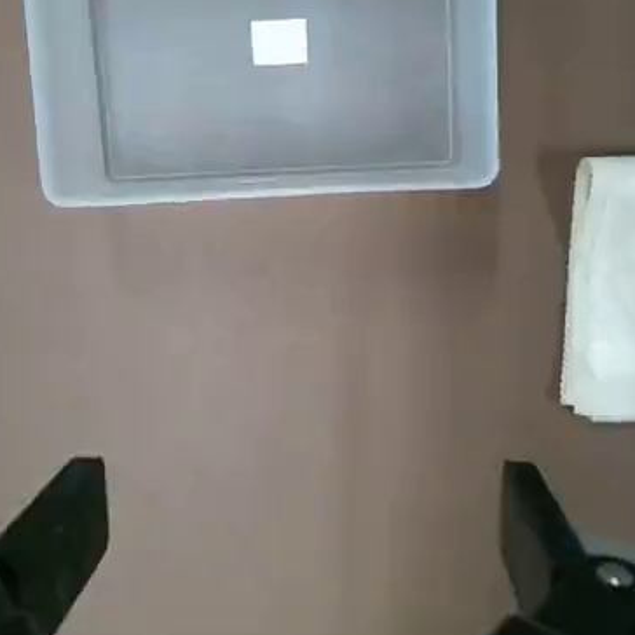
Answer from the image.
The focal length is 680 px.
[request] What's the camera depth reading for the white label in millimeters? Answer in a sentence.
[reply] Measured from the camera, the white label is 565mm away.
[request] Does a 35mm opening suffice to grasp the white label across its width? Write 1 for yes and 0 for no.
[reply] 0
